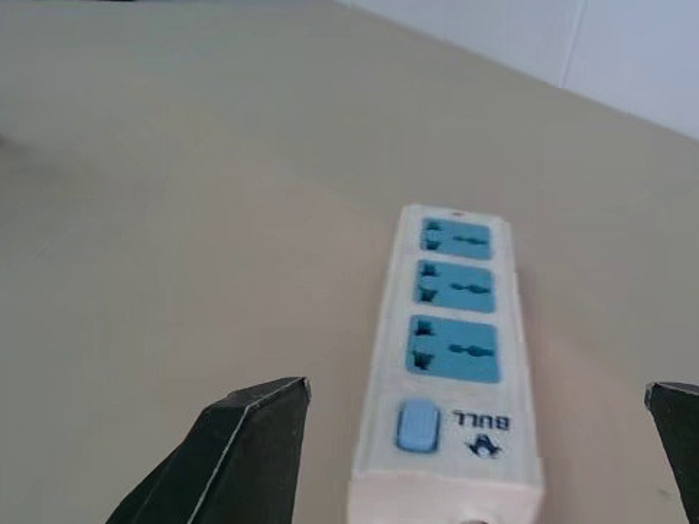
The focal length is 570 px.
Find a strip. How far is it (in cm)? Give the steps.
Position in the image: (446, 365)
Opposite edges: (370, 375), (530, 400)
Apparent size = sqrt((530 - 370)^2 + (400 - 375)^2) = 162 px
Physical size: about 5.5 cm
Depth = focal length * physical size / apparent size = 570 * 5.5 / 162 = 19.4 cm
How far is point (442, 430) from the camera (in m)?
0.177
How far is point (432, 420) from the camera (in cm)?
17.7
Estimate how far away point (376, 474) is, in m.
0.165
